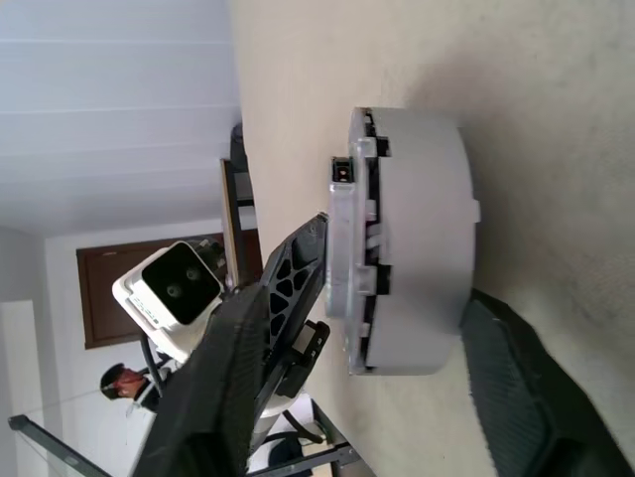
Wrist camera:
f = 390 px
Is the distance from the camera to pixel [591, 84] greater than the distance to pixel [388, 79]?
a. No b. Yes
a
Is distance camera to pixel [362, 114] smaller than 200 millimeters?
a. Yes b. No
a
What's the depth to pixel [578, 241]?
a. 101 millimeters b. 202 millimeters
a
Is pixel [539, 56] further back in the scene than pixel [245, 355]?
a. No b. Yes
b
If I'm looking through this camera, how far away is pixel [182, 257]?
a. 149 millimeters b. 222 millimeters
b
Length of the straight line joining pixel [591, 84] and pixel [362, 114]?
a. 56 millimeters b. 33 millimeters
a
